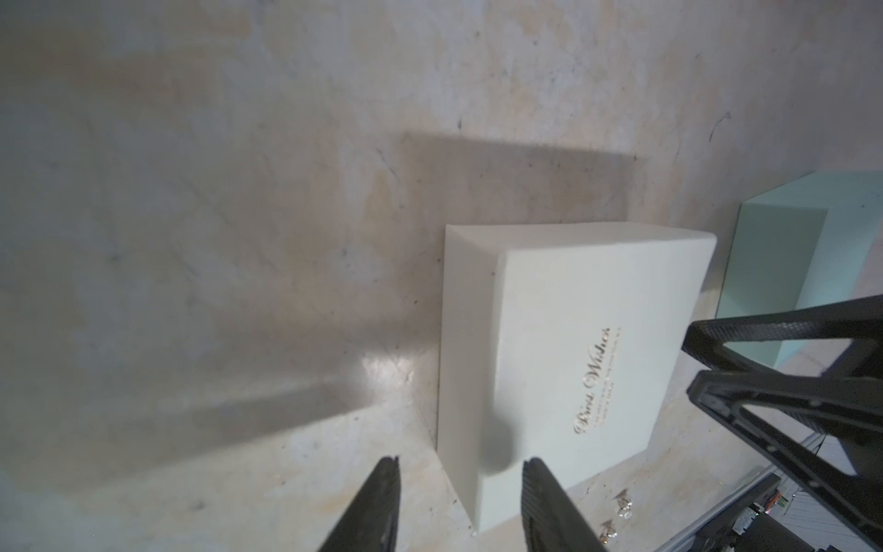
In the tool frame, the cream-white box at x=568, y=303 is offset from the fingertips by 1 in right, 2 in up and 1 in forward.
